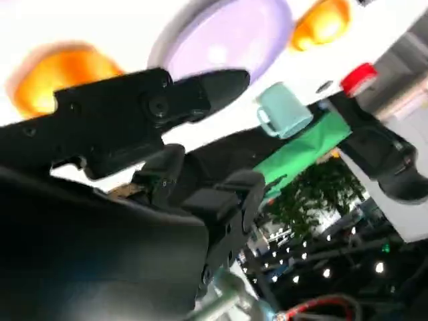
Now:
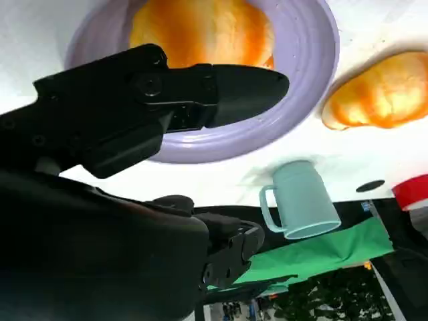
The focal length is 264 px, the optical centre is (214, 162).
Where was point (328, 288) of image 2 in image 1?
[309, 186]
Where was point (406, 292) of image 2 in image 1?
[366, 159]
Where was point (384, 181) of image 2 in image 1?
[332, 81]
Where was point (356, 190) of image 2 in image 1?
[316, 93]
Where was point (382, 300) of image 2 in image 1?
[352, 181]
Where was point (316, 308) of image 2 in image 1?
[304, 205]
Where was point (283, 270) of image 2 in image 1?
[276, 173]
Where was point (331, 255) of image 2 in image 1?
[308, 149]
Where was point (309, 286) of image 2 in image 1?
[294, 189]
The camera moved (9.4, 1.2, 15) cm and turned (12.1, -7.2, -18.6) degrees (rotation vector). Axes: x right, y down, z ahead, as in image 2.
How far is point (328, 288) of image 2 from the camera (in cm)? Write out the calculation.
Match in image 1: (309, 186)
Lens distortion: small
Without the rotation = (309, 186) rotated by (-12.1, 7.2, 18.6) degrees = (331, 285)
Parallax in x = 331 − 328 = 3 px, too small to triangulate
Depth by eye ≈ 347.7 cm
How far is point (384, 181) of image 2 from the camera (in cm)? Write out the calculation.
Match in image 1: (332, 81)
Lens distortion: small
Without the rotation = (332, 81) rotated by (-12.1, 7.2, 18.6) degrees = (382, 183)
Parallax in x = 382 − 384 = -2 px, too small to triangulate
Depth by eye ≈ 52.1 cm
